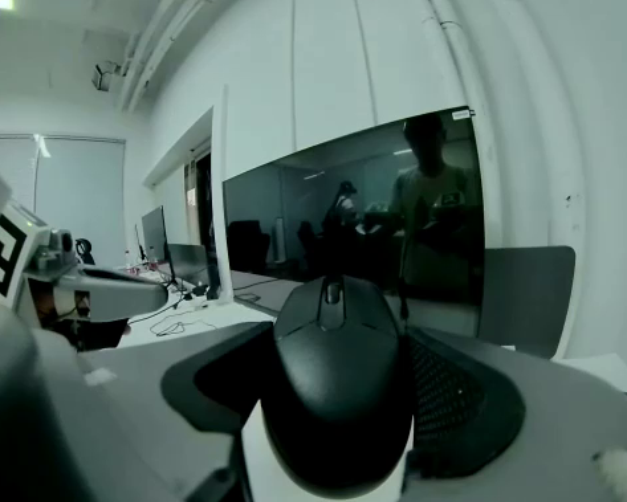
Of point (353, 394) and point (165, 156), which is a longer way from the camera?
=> point (165, 156)
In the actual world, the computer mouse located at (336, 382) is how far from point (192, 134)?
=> 166.9 cm
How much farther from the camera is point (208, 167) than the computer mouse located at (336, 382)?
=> 137.8 cm
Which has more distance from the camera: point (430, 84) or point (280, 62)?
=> point (280, 62)
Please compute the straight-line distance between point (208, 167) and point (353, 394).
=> 178.4 cm
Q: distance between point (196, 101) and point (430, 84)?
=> 145.2 cm
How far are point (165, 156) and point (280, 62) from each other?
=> 152.7 cm
